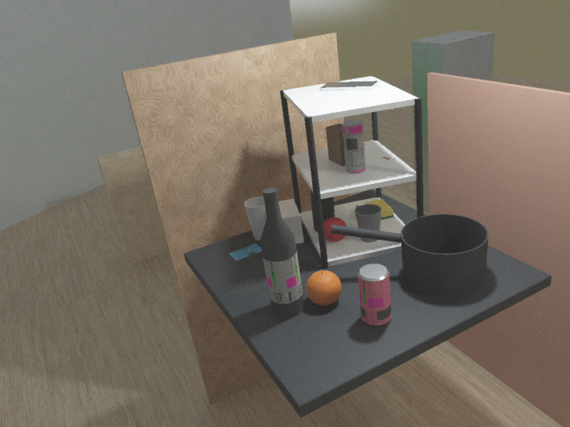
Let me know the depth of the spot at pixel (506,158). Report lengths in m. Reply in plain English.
Judging by eye, the spot at pixel (506,158) is 1.52 metres from the camera.
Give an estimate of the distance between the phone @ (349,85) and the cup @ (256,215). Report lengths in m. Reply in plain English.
A straight line from the phone @ (349,85) to the cup @ (256,215) would be 0.45 metres long.
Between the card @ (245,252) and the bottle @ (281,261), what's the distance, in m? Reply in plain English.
The actual distance between the card @ (245,252) and the bottle @ (281,261) is close to 0.38 metres.
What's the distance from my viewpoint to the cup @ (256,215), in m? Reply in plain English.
Looking through the camera, the cup @ (256,215) is about 1.48 metres away.
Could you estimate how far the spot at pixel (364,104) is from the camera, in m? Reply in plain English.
From the viewpoint of this photo, the spot at pixel (364,104) is 1.20 metres away.
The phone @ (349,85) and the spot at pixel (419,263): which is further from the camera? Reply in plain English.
Of the pair the phone @ (349,85) and the spot at pixel (419,263), the one farther out is the phone @ (349,85).
